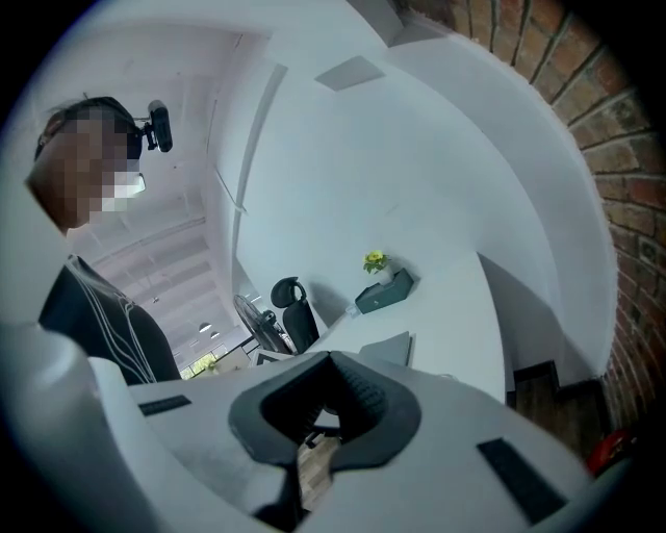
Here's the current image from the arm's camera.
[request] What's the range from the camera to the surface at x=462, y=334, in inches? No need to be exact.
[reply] 9 in.
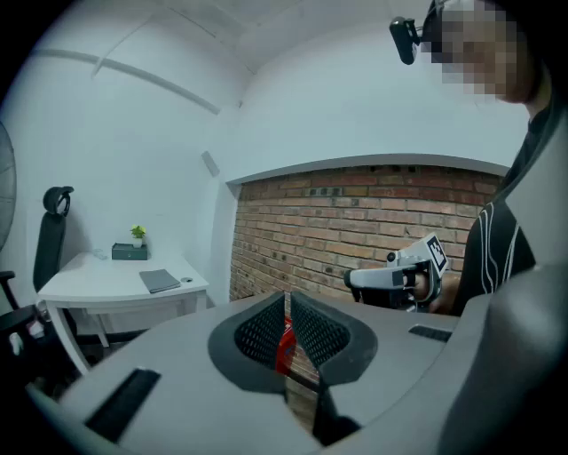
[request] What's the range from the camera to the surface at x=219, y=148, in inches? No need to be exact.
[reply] 39 in.
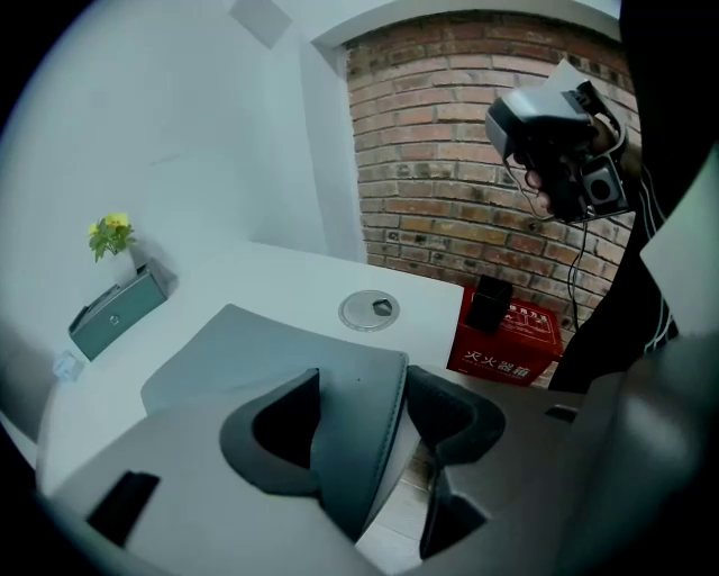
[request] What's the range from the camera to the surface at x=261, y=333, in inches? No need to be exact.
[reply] 6 in.
